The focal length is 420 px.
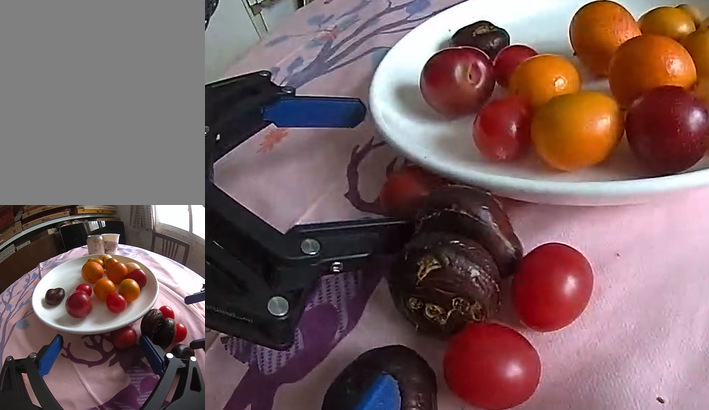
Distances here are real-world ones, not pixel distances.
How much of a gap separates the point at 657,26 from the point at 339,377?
0.250 meters

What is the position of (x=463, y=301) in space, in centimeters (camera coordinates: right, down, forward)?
(0.2, 3.1, 13.5)

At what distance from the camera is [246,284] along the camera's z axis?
12.4cm

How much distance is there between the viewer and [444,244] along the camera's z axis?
0.139 metres

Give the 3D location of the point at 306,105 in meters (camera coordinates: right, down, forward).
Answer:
(-0.088, -0.057, 0.224)

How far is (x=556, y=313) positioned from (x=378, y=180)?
13.6 centimetres

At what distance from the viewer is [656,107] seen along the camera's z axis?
0.156 metres

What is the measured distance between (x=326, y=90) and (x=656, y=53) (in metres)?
0.264

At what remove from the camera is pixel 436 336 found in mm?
145

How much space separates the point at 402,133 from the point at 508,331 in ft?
0.400

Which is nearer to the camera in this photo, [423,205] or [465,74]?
[423,205]

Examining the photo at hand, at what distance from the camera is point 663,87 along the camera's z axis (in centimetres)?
15.9

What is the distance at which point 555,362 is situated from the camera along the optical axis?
138 millimetres

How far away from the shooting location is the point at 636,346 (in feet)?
0.433

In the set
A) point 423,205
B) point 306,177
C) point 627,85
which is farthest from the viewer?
point 306,177

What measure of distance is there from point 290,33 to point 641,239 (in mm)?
535

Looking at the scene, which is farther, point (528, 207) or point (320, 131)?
point (320, 131)

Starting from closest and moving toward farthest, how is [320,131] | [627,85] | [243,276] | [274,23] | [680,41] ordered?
[243,276], [627,85], [680,41], [320,131], [274,23]

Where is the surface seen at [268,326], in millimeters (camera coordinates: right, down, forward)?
(-61, 35, 119)

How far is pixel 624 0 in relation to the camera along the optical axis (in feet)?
0.957

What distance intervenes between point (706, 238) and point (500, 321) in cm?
9.3

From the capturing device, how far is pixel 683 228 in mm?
159

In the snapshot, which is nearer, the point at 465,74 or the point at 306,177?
the point at 465,74
